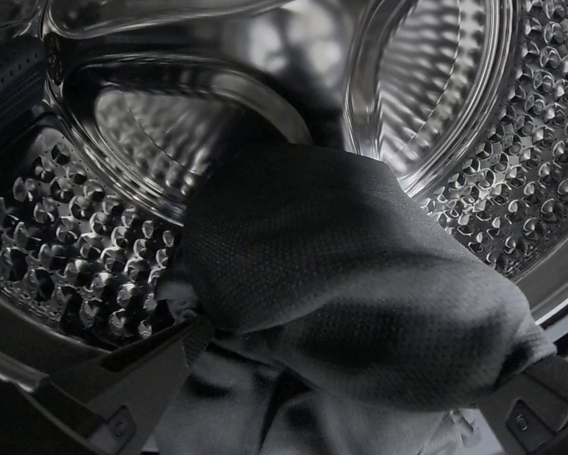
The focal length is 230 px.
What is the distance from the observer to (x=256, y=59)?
0.478 feet

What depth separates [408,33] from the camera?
137mm

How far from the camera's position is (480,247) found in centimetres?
19.9

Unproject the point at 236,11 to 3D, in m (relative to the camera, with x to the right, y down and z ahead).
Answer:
(-0.039, -0.148, 0.116)

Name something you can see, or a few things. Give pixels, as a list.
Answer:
- garment (352, 279)

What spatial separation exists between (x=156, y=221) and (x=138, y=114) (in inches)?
5.18

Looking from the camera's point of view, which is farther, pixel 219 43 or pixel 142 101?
pixel 142 101

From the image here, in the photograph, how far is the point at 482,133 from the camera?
198 mm

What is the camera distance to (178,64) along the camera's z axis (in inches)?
5.85

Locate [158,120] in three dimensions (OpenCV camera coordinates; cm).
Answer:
(-13.0, -10.3, 20.0)

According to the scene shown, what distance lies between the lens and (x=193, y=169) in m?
0.262

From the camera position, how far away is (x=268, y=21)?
121 mm

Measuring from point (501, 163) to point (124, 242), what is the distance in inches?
16.78

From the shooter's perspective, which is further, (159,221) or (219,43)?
(159,221)

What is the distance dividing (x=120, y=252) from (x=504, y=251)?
402 millimetres

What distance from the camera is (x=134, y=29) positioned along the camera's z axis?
4.76 inches

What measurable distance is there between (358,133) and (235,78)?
12.6 cm
